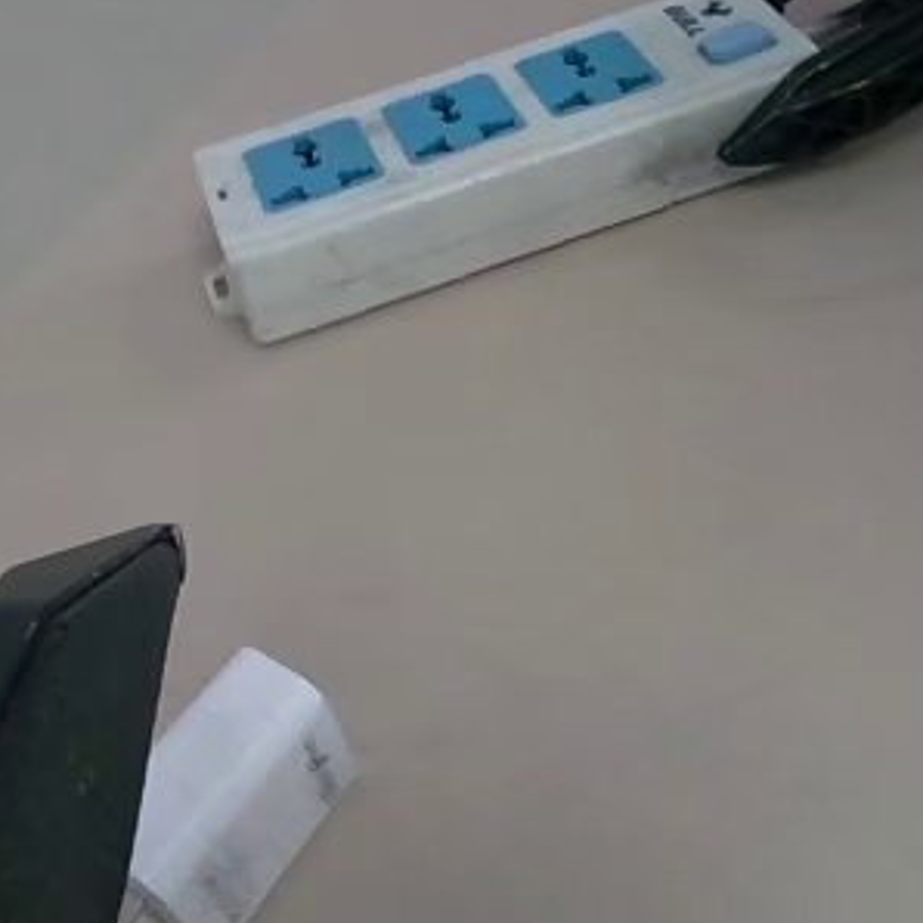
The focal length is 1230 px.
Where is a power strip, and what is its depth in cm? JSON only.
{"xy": [351, 209], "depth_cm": 32.4}
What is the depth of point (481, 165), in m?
0.326
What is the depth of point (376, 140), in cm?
34.2
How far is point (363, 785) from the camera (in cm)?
24.6
